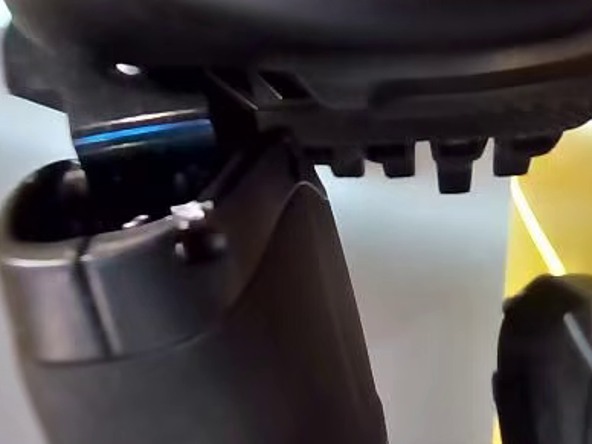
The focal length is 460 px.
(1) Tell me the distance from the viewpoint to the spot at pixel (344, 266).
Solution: Looks like 90 mm.
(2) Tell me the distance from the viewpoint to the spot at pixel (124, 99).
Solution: Looks like 69 mm.
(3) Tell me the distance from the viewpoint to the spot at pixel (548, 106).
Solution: Looks like 70 mm.
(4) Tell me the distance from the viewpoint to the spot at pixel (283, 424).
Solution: Looks like 64 mm.
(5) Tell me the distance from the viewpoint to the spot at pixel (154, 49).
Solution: Looks like 66 mm.
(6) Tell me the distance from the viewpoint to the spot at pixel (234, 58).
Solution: Looks like 64 mm.
